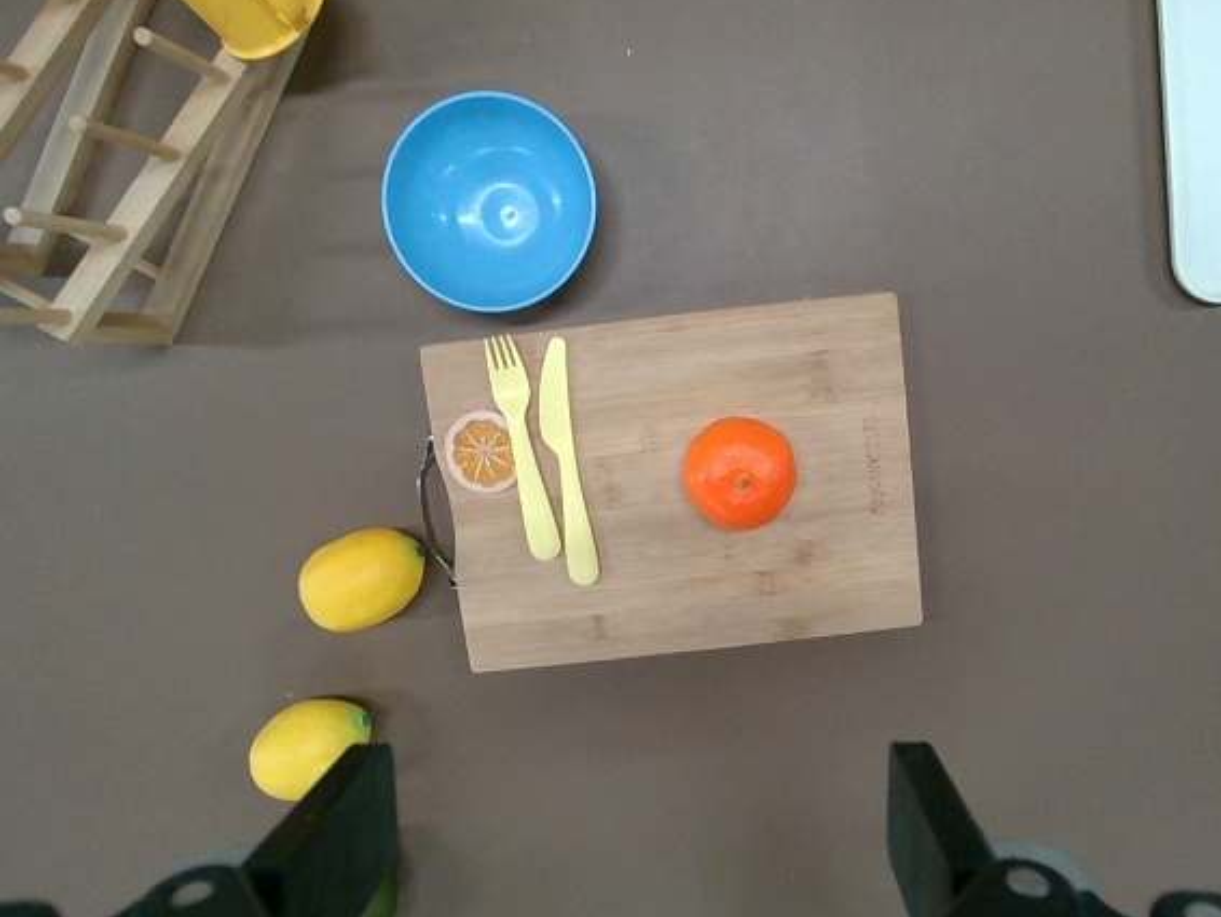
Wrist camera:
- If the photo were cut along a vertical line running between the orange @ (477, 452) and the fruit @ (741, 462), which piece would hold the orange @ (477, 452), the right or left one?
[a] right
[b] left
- b
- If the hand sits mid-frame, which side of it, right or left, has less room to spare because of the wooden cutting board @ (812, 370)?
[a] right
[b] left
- a
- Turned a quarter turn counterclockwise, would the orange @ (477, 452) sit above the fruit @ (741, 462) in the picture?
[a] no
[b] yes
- a
